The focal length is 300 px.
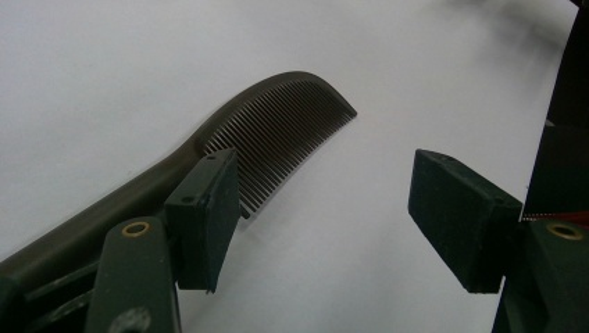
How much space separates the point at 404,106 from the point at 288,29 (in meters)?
0.102

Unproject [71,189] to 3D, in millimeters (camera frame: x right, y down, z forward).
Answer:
(-95, 10, 127)

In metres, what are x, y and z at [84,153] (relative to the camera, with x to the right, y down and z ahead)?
(-0.095, -0.006, 0.135)

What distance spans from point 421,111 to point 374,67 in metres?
0.049

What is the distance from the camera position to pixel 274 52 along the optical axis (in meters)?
0.204

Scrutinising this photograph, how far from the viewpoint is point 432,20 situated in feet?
0.961

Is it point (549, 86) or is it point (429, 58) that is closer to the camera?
point (429, 58)

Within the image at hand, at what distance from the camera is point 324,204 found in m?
0.161

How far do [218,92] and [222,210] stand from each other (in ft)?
0.358

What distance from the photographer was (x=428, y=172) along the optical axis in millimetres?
94

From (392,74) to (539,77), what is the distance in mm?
190

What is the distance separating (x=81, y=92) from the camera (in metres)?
0.149

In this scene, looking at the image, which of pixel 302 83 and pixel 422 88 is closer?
pixel 302 83

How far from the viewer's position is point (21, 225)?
11.6 centimetres

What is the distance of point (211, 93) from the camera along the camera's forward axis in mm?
173

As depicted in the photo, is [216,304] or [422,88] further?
[422,88]

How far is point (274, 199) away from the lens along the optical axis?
154 mm

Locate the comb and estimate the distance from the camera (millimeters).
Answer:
(277,132), 169 millimeters
